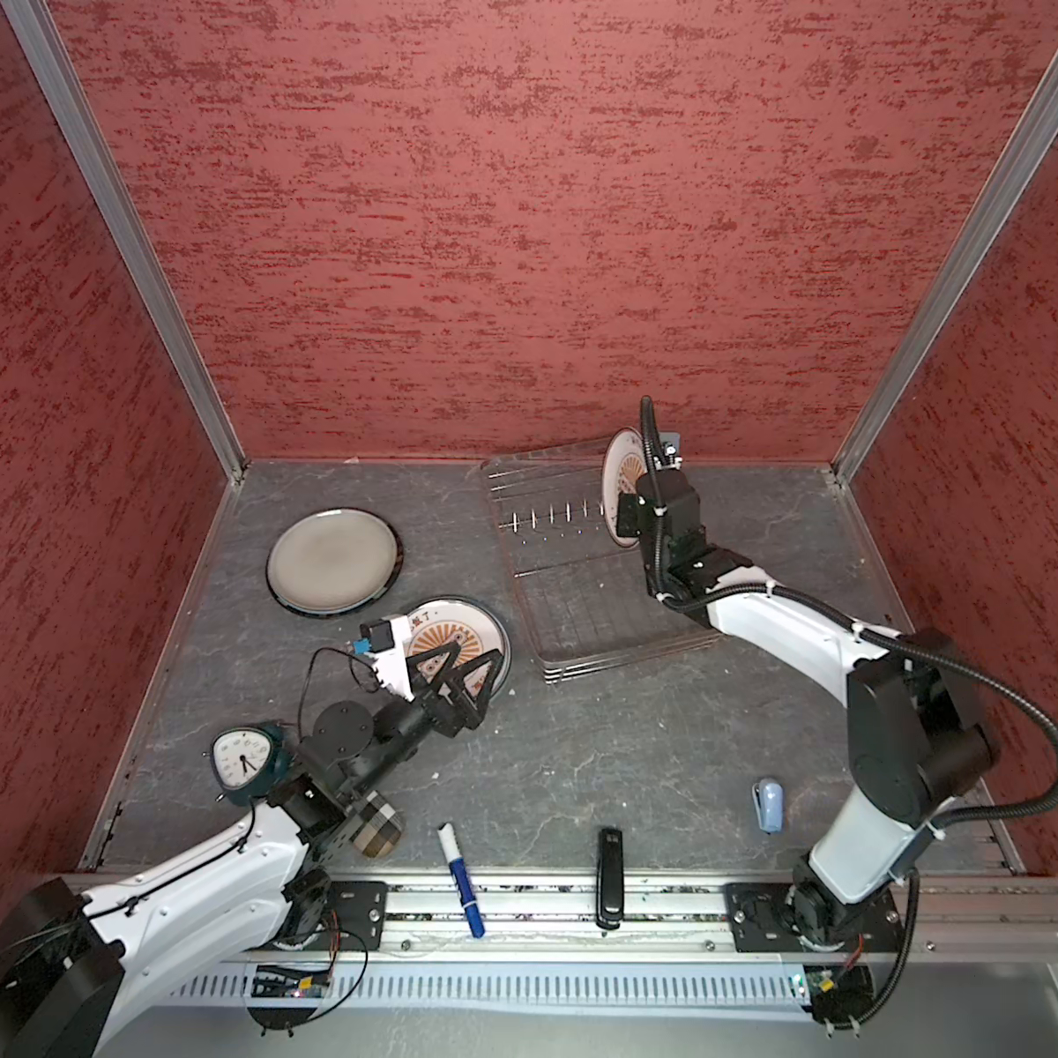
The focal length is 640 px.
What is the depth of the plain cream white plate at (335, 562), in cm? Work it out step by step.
Opposite edges: (267, 562), (403, 562)
Actual size ≈ 22.1 cm
Apparent size = 403 - 267 = 136 px
Depth = focal length × actual size / apparent size = 640 × 22.1 / 136 = 104.0 cm
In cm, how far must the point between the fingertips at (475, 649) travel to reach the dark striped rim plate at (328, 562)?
39.7
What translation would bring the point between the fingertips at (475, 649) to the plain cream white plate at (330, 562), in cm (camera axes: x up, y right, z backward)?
8.8, -25.8, -28.9
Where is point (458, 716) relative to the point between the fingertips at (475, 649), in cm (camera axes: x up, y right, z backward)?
-5.9, -1.4, 7.2
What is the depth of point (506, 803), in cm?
83.9
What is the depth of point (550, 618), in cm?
100.4
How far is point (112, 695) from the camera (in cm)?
90.3
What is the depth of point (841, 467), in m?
1.27
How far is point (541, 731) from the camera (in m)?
0.91
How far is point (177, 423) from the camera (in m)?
1.08
